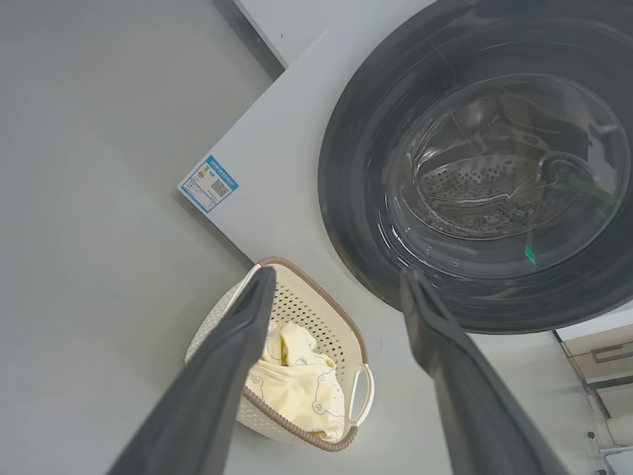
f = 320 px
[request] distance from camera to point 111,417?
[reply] 41 cm
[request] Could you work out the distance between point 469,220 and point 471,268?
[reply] 8 cm
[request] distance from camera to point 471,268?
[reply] 52 cm
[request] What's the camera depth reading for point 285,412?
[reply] 49 cm
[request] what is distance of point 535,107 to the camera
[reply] 38 cm
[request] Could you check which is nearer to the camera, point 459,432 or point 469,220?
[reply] point 459,432
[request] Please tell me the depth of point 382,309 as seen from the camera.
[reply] 62 cm
